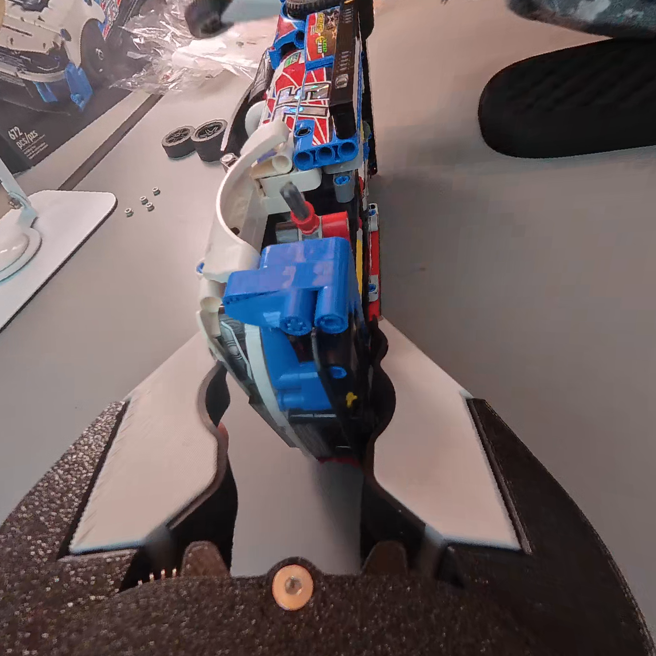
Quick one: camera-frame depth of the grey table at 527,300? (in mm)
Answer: Close to 214 millimeters.
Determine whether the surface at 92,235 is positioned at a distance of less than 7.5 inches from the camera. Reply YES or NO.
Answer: NO.
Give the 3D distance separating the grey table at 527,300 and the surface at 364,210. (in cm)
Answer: The distance is about 10.8 centimeters.
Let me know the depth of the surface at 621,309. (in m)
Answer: I'd say 0.199 meters.
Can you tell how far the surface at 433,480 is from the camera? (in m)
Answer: Close to 0.071 meters.
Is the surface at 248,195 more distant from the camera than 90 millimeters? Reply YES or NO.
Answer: YES.
